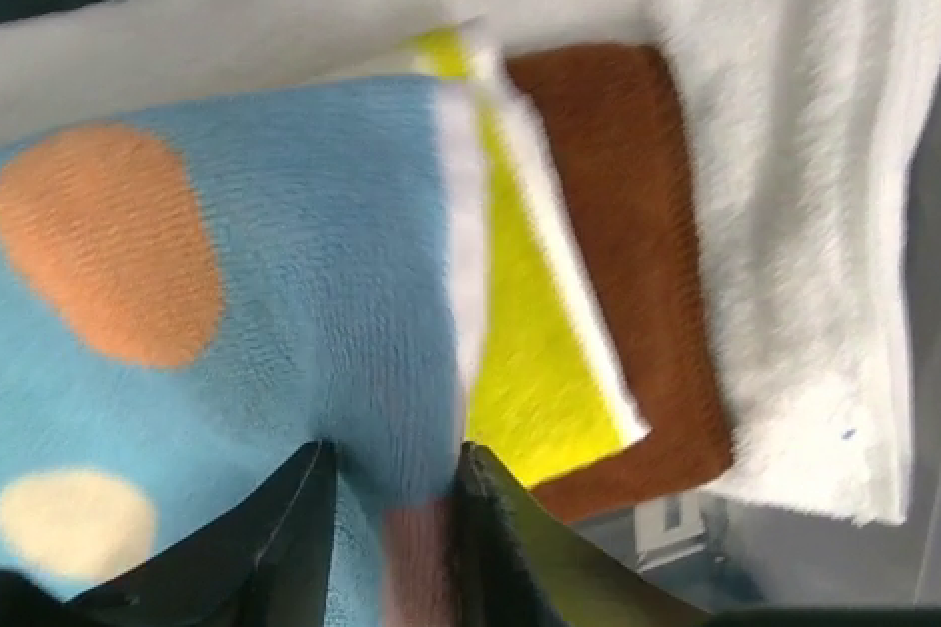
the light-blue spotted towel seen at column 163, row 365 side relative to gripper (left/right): left
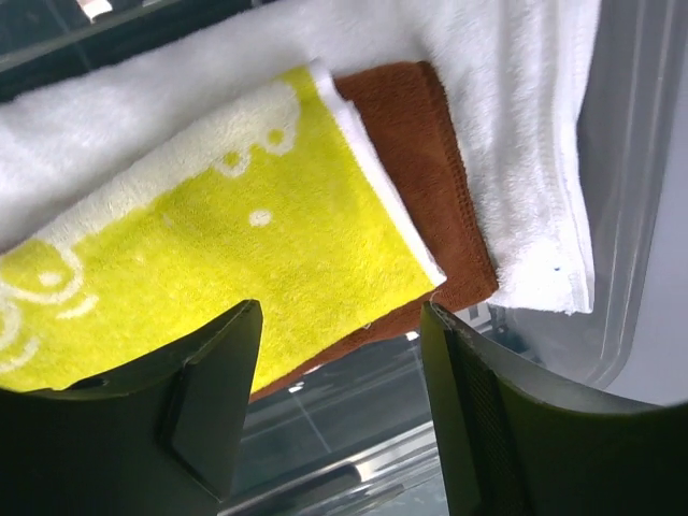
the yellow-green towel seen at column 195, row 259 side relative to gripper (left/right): left
